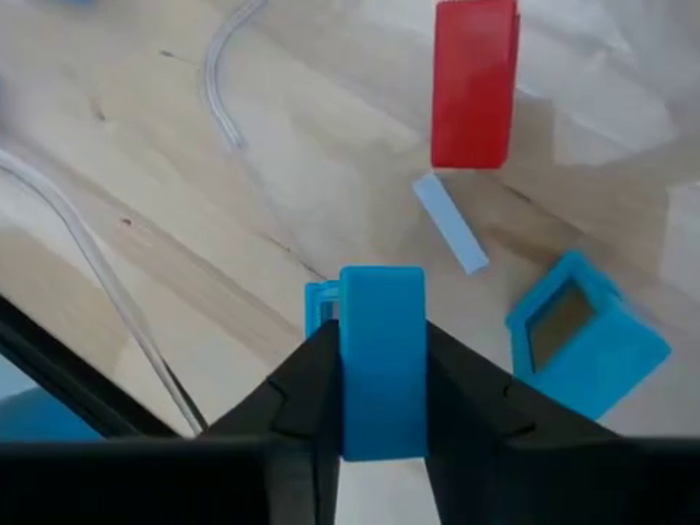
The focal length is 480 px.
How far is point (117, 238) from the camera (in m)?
0.223
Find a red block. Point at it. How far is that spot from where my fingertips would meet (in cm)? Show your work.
Where the fingertips would meet: at (382, 340), depth ≈ 10.9 cm
Red block: at (476, 83), depth ≈ 10.5 cm
Ahead = object depth − fingertip depth = 10.5 − 10.9 = -0.4 cm
Right of the fingertips ≈ 2.1 cm
Down from the fingertips ≈ -5.8 cm
Straight-line distance = √(ahead² + right² + down²) = √((-0.4)² + 2.1² + (-5.8)²) = 6.2 cm
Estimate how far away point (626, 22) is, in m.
0.141
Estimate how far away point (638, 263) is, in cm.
15.4
